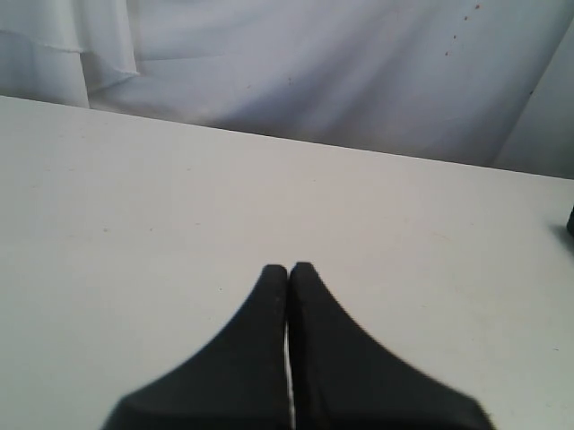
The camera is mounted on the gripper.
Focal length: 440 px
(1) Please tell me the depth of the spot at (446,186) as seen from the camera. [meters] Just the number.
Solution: 0.637
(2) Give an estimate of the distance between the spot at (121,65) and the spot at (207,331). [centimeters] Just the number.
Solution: 60.3
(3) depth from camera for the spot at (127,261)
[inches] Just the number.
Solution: 16.0
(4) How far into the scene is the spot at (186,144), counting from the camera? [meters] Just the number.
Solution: 0.632
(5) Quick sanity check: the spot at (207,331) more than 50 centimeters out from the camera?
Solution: No
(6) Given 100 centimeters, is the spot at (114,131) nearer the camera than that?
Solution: Yes
